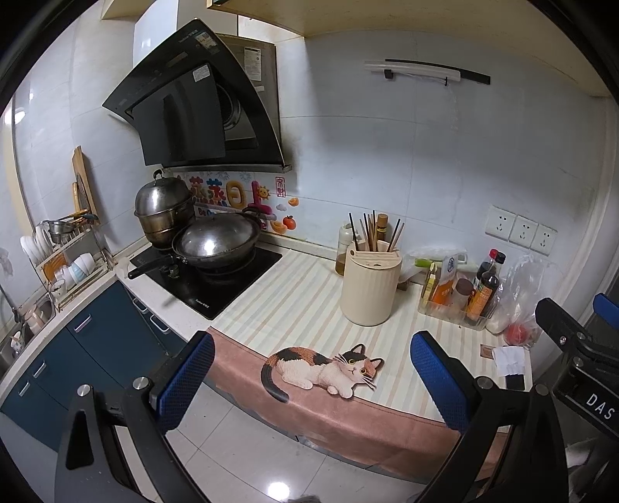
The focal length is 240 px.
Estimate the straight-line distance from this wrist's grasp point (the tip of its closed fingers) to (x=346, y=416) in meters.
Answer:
0.428

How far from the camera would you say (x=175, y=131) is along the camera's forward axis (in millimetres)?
639

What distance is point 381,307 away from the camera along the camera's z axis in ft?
1.975

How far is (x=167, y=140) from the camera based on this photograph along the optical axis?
68.5 cm

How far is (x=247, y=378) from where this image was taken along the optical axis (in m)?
0.512

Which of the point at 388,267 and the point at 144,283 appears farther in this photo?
the point at 144,283

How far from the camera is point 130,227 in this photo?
0.977 m

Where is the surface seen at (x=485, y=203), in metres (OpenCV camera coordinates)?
(0.506, -0.169, 0.529)

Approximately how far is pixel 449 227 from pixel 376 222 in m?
0.238

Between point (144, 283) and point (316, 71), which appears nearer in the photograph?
point (316, 71)

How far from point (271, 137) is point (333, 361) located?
0.649 metres

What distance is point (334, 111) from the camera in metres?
0.605

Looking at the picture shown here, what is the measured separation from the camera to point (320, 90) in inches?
22.92

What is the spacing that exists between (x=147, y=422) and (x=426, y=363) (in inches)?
4.39

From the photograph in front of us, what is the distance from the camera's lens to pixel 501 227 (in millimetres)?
530

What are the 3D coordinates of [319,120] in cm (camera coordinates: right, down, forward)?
(3.1, -44.3, 64.1)

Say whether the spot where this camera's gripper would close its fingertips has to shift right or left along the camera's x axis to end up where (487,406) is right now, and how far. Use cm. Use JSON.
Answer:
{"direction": "right", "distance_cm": 5.9}

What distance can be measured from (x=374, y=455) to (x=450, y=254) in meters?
0.611

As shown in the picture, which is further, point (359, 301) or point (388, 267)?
point (359, 301)

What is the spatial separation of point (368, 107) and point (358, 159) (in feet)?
0.551

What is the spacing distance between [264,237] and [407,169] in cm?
65.9

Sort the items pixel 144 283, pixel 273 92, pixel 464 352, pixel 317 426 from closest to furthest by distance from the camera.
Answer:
pixel 317 426 < pixel 464 352 < pixel 273 92 < pixel 144 283

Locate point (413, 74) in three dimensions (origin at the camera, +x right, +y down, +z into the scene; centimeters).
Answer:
(27.2, -49.4, 42.8)

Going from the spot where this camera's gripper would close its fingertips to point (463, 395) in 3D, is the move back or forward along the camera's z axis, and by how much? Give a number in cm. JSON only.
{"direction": "back", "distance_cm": 7.1}

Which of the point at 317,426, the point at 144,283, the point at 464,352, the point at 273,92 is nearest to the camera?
the point at 317,426

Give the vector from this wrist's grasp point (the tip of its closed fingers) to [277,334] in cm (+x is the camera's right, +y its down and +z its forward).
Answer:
(-8.9, 16.2, 49.7)

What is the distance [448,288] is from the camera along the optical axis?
62.8 centimetres
